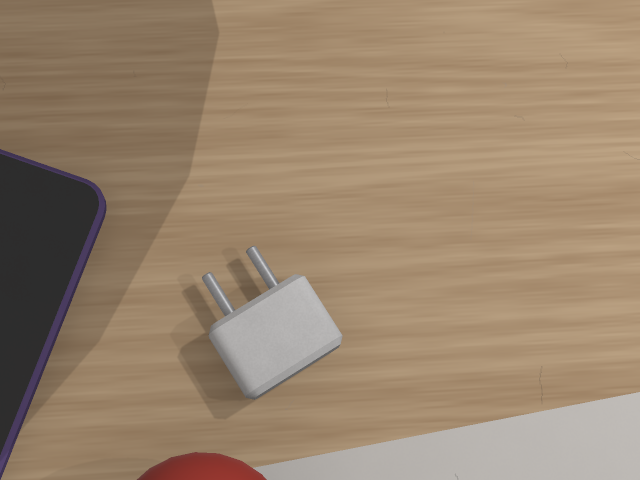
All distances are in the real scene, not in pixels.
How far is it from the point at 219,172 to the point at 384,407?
109 mm

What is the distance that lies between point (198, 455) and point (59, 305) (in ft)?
0.27

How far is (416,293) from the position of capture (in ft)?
1.44

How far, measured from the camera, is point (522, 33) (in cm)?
46.5

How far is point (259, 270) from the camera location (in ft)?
1.40

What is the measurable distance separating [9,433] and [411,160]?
7.10 inches

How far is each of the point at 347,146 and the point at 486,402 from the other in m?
0.11

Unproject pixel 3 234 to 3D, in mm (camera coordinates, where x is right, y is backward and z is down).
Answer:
(-116, -426, -2)

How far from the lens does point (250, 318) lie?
416 mm

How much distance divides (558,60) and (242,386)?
0.18 metres

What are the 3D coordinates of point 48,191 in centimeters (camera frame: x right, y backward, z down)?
(-10.1, -43.0, -1.8)

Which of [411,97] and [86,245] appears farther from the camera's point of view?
[411,97]

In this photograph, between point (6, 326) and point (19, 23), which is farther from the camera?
point (19, 23)

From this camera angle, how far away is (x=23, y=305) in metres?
0.42

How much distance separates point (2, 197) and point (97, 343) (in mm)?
64

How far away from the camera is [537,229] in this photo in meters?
0.45

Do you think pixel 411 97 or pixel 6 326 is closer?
pixel 6 326

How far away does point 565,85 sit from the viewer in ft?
1.51

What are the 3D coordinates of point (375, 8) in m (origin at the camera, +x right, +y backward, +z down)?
(0.022, -0.463, -0.092)

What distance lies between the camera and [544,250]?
1.463ft

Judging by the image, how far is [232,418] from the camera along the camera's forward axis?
1.395 ft
